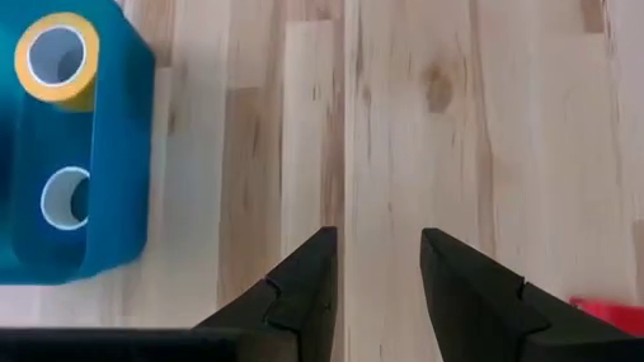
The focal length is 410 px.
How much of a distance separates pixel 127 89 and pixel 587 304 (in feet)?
1.050

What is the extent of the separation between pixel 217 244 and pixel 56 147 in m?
0.151

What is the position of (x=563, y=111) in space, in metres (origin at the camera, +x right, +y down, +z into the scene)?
(0.160, -0.046, 0.264)

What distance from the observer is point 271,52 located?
30.6cm

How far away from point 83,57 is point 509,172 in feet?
0.943

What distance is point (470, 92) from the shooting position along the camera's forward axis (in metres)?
0.277

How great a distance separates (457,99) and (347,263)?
0.441ft

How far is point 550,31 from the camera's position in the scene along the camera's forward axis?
273mm

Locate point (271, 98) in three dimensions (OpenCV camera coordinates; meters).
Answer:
(-0.036, -0.060, 0.301)

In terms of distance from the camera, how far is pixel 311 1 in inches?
12.07

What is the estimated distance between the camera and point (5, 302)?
1.025 feet

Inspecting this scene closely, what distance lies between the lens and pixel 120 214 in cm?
26.9

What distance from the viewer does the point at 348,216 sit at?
0.914 feet

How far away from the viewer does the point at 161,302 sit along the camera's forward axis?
0.959ft

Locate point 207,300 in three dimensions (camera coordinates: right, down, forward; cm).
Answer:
(-7.8, 8.2, 28.7)

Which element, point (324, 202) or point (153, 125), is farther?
point (153, 125)

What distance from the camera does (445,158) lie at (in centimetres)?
27.3

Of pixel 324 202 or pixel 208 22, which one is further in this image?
pixel 208 22

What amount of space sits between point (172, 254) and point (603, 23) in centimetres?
33.9

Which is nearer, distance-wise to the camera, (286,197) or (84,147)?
(286,197)
